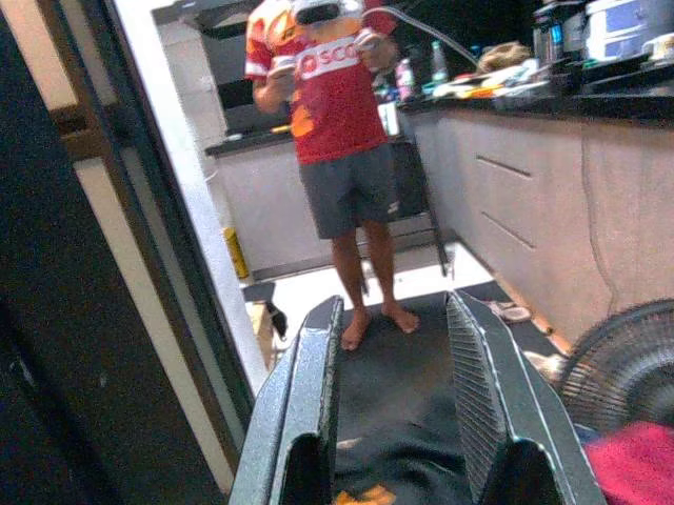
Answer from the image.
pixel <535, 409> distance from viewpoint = 7.0 centimetres.
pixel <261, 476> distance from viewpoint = 6.4 centimetres.
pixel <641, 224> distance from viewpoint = 85.4 centimetres.
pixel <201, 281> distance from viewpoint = 98.9 centimetres.
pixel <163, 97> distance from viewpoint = 97.8 centimetres.
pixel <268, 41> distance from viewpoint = 129.9 centimetres.
